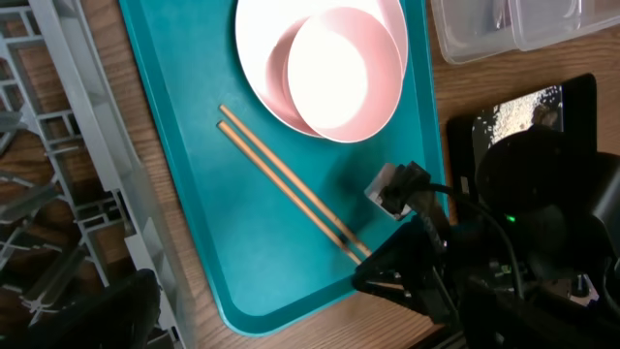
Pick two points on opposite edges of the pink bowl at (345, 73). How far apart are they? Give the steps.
Real span ≈ 11.3 cm
Edge pixels: (288, 75), (401, 75)
Span in pixels = 401 - 288 = 113 px
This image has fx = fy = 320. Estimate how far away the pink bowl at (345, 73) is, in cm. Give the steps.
Distance = focal length * real span / span in pixels = 320 * 11.3 / 113 = 32.0 cm
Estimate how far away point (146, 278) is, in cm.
8.9
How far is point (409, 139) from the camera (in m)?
0.387
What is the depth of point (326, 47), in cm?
31.9
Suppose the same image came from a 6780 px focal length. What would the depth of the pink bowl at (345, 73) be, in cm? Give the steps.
Distance = focal length * real span / span in pixels = 6780 * 11.3 / 113 = 678.0 cm
